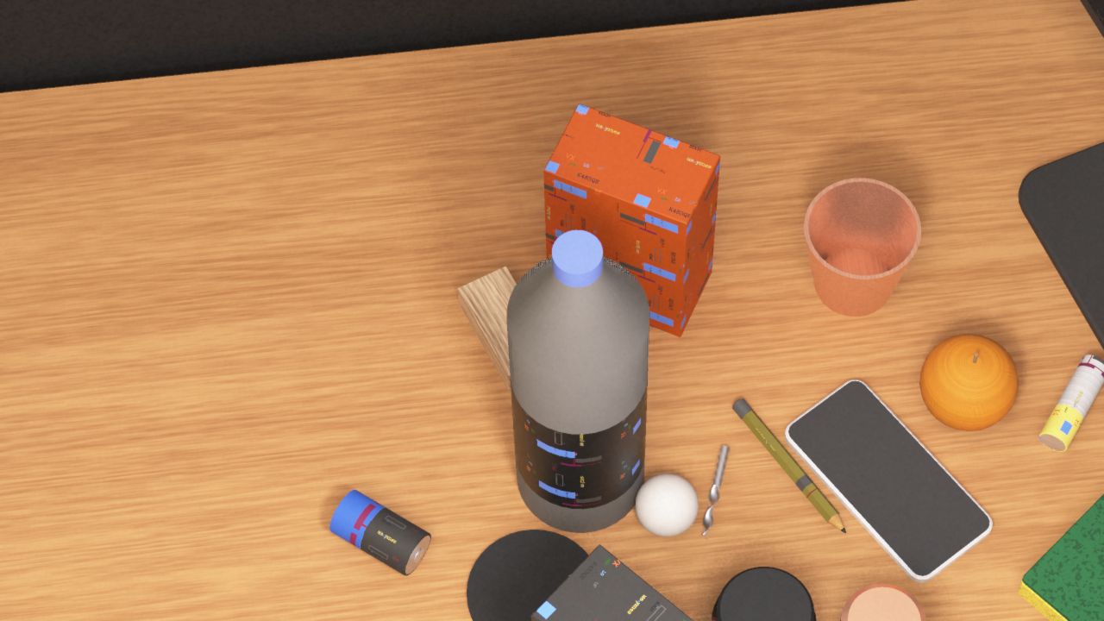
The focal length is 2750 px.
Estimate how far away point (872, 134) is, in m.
2.018
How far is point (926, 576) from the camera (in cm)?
184.3
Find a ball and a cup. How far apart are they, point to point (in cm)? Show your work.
Ball: pixel (667, 504), depth ≈ 183.5 cm
Cup: pixel (860, 243), depth ≈ 196.3 cm
Difference in the image plane ≈ 22.8 cm
Depth difference = 196.3 - 183.5 = 12.8 cm
Distance = √(difference in the image plane² + depth difference²) = √(22.8² + 12.8²) = 26.1 cm
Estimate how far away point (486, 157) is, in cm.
201.3
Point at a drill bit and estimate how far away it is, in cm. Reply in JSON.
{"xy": [716, 488], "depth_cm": 187.8}
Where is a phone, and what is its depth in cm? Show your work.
Location: (888, 480)
Edges: (818, 403), (959, 557)
Span in the image = √((959 - 818)² + (557 - 403)²) = 209 px
Actual span ≈ 14.6 cm
Depth = focal length × actual span / span in the image = 2750 × 14.6 / 209 = 192.1 cm
